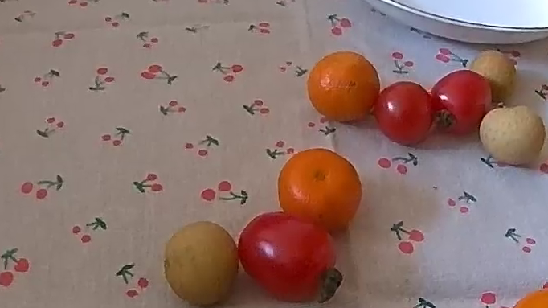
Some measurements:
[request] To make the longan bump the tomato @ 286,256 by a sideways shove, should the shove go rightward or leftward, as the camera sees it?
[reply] rightward
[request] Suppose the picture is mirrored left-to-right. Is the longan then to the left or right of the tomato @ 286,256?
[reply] right
